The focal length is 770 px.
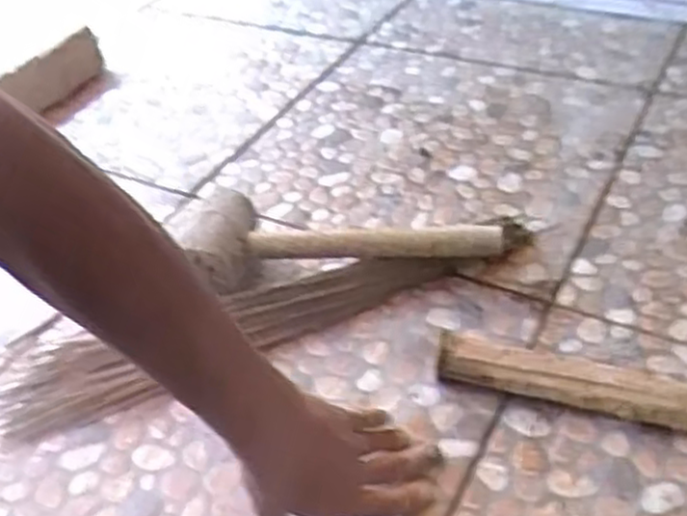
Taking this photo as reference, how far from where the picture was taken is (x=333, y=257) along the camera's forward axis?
2.295 ft

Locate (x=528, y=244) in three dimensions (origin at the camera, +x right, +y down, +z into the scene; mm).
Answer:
(173, -13, 729)

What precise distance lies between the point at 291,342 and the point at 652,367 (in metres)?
0.296

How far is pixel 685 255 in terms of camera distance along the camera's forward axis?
729 mm

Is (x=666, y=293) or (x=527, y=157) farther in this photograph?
(x=527, y=157)

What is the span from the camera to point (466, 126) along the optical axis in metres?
0.909

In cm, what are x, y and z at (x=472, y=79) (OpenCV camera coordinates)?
(16.8, -23.2, 100.6)

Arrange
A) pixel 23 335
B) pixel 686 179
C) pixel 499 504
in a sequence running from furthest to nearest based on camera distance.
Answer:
pixel 686 179
pixel 23 335
pixel 499 504

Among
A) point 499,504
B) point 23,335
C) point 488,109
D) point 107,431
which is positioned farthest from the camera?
point 488,109

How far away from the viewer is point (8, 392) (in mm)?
637

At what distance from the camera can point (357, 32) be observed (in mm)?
1135

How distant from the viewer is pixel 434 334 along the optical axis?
66.9 cm

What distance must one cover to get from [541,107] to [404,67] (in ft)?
0.661

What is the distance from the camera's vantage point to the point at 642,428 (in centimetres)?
57.4

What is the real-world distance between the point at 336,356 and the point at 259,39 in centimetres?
63.2

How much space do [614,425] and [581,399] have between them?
3.0 centimetres

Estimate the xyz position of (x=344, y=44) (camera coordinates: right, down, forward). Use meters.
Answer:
(0.001, -0.304, 1.099)

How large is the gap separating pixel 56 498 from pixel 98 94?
630 mm

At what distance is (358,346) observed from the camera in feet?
2.168

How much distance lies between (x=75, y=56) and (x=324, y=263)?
0.553 m

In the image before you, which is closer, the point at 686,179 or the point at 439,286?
the point at 439,286

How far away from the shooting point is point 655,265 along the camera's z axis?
2.376ft
